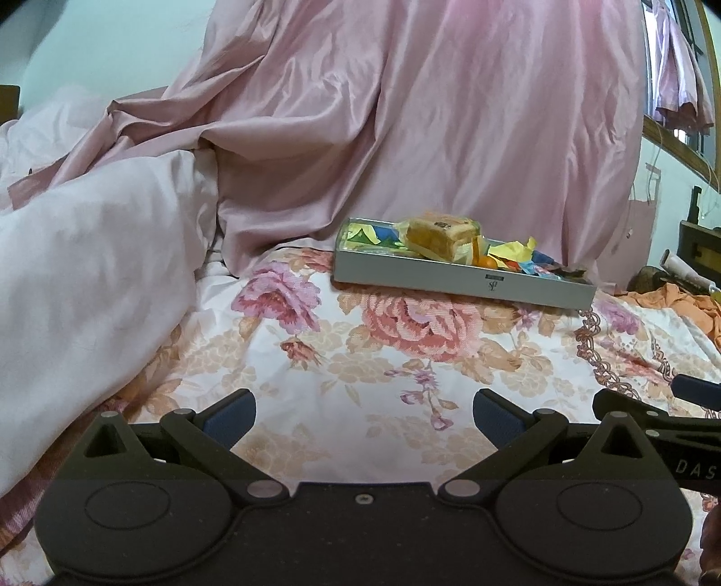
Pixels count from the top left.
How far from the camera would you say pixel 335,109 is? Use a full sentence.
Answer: Along the camera's viewing axis, pixel 335,109 is 0.454 m out.
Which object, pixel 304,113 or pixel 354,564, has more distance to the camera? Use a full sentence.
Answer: Of the two, pixel 304,113 and pixel 354,564, the farther is pixel 304,113.
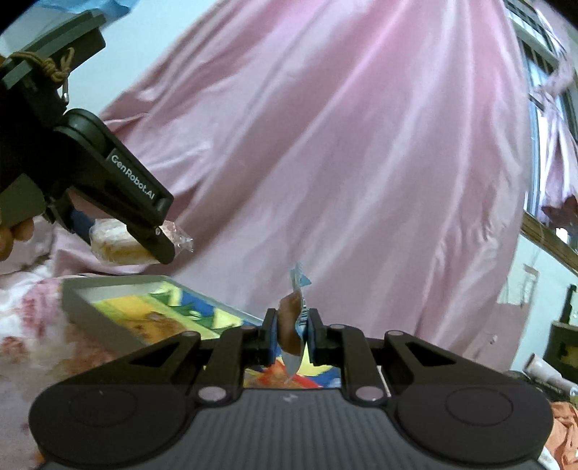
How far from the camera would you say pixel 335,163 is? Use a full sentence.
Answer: Along the camera's viewing axis, pixel 335,163 is 0.548 m out.
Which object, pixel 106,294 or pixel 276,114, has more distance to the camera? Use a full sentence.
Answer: Of the two, pixel 106,294 and pixel 276,114, the farther is pixel 276,114.
